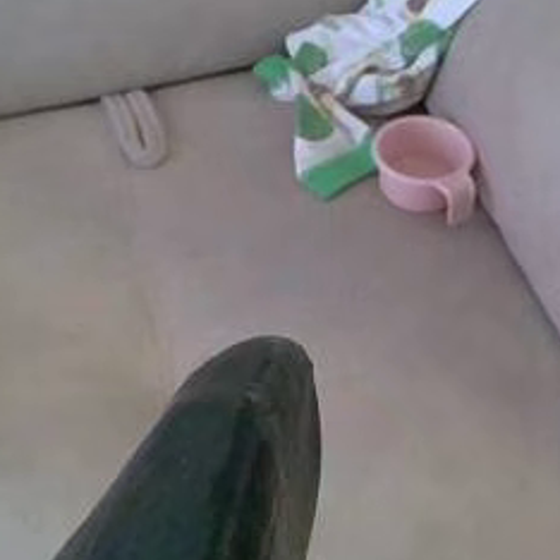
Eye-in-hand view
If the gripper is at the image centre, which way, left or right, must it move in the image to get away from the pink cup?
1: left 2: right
1
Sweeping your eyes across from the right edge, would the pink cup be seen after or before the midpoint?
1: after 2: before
2
